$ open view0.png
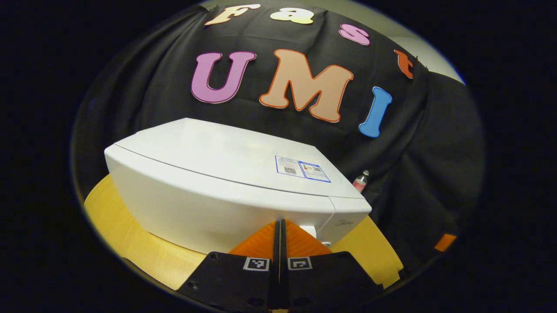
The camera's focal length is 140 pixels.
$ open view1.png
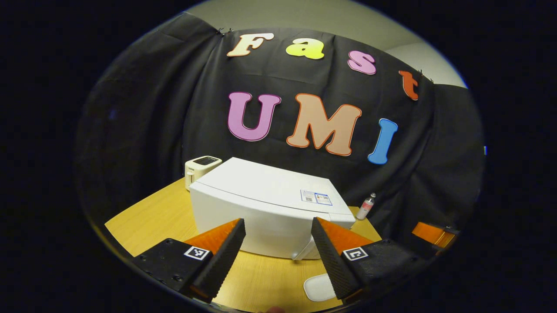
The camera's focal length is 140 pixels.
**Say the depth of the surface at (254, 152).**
734 mm

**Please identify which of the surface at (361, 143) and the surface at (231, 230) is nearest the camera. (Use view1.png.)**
The surface at (231, 230)

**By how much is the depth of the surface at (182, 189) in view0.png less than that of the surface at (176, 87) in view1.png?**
454 mm

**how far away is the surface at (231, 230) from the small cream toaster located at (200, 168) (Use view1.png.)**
517 mm

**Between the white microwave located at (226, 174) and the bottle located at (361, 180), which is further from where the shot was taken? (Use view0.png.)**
The bottle

